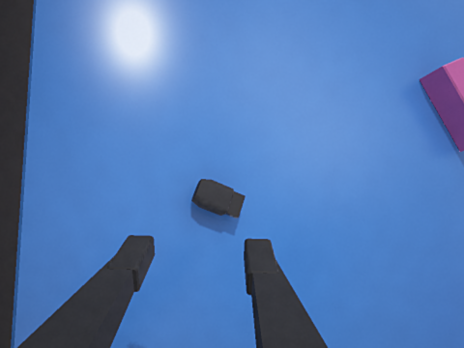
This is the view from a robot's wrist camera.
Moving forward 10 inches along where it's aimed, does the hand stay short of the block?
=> no
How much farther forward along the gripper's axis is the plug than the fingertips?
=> 2.4 inches
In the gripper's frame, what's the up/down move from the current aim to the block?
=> up: 1.6 inches
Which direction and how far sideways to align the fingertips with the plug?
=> right: 0.2 inches
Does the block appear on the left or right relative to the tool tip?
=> right
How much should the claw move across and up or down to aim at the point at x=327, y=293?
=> right: 3.1 inches / down: 3.1 inches
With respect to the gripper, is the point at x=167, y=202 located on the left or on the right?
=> left
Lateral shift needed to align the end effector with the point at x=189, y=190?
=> left: 0.6 inches
